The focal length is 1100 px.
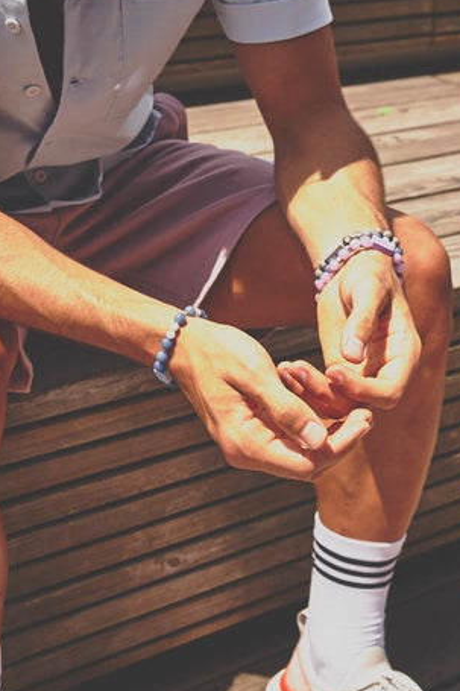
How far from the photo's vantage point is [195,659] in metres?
1.64

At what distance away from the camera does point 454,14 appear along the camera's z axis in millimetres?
2869

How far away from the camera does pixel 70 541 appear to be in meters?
1.44

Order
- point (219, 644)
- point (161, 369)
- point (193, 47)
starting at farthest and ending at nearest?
1. point (193, 47)
2. point (219, 644)
3. point (161, 369)

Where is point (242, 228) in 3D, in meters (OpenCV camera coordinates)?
(0.02, -0.15, 1.37)

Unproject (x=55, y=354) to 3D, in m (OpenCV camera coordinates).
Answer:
(-0.22, 0.01, 1.41)

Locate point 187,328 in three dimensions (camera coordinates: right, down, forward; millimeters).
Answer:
(-43, -17, 1123)

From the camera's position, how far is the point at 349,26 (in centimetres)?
272

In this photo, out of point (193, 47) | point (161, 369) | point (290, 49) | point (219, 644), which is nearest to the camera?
point (161, 369)

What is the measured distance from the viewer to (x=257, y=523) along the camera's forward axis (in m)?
1.61

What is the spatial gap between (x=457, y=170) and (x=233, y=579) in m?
0.95

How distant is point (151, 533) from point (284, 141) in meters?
0.56

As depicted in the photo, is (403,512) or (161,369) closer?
(161,369)

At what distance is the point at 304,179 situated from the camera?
4.38ft

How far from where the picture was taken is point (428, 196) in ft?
6.57

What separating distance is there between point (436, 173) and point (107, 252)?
2.96 ft

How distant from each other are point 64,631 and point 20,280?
0.59m

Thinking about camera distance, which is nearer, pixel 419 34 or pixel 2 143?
pixel 2 143

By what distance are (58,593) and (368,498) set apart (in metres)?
0.43

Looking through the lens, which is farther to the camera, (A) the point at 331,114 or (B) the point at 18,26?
(A) the point at 331,114

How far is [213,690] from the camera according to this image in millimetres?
1584

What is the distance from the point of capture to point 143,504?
1489 millimetres

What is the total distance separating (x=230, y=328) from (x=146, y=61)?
1.32ft
